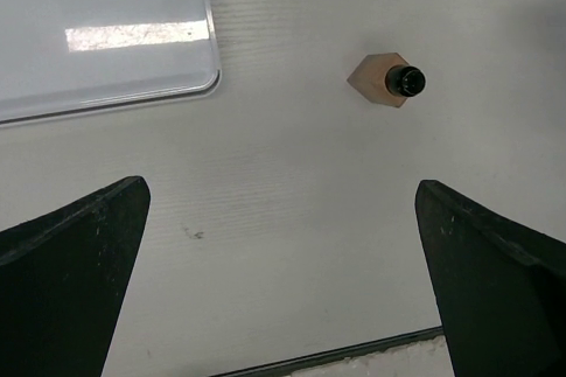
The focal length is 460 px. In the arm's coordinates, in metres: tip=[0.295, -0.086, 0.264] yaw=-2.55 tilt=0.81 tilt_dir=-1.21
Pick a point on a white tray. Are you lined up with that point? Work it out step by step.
White tray: at (81, 70)
Spot straight below the gripper: (228, 125)
Gap right in the image ≈ -0.115 m
Gap up in the image ≈ 0.045 m
Image right, in the arm's axes = (cos(yaw), sin(yaw)) = (cos(-2.55), sin(-2.55)) = (-0.830, -0.558)
Image up, in the arm's axes = (-sin(yaw), cos(yaw)) = (0.558, -0.830)
Move = gap right · image right + gap up · image up = -0.115 · (-0.830, -0.558) + 0.045 · (0.558, -0.830) = (0.121, 0.027) m
Goal = tip + move = (0.295, -0.086) + (0.121, 0.027) = (0.416, -0.059) m
Length of the move = √(0.121² + 0.027²) = 0.124 m
Lined up (within 0.02 m)? 0.124 ≥ 0.02, so no
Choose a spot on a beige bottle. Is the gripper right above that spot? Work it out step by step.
Beige bottle: at (386, 79)
Spot straight below the gripper: (228, 125)
Gap right in the image ≈ 0.109 m
Gap up in the image ≈ 0.038 m
Image right, in the arm's axes = (cos(yaw), sin(yaw)) = (cos(-2.55), sin(-2.55)) = (-0.830, -0.558)
Image up, in the arm's axes = (-sin(yaw), cos(yaw)) = (0.558, -0.830)
Move = gap right · image right + gap up · image up = 0.109 · (-0.830, -0.558) + 0.038 · (0.558, -0.830) = (-0.069, -0.092) m
Goal = tip + move = (0.295, -0.086) + (-0.069, -0.092) = (0.226, -0.178) m
Length of the move = √((-0.069)² + (-0.092)²) = 0.115 m
Lined up (within 0.02 m)? 0.115 ≥ 0.02, so no
